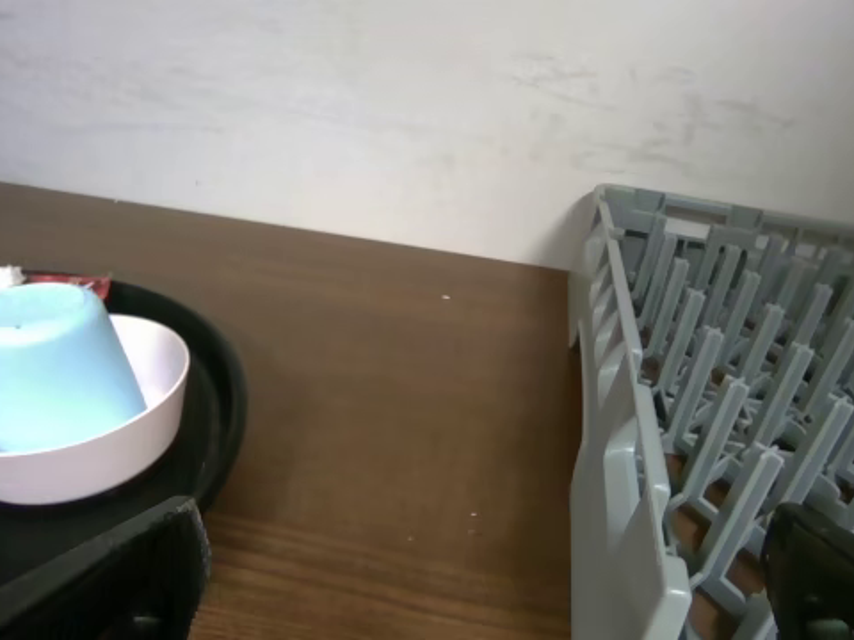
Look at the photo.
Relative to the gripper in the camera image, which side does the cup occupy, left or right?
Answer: Left
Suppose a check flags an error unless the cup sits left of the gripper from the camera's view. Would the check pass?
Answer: Yes
